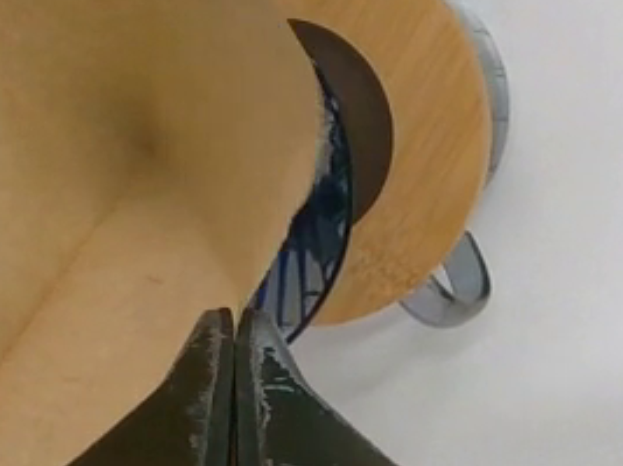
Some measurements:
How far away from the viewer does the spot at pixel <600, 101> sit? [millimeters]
Its depth is about 342 mm.

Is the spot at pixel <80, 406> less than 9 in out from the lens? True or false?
True.

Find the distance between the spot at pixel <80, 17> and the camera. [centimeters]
Approximately 16.6 cm.

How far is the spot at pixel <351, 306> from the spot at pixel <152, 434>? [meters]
Close to 0.188 m.

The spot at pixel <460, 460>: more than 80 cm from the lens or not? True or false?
False.

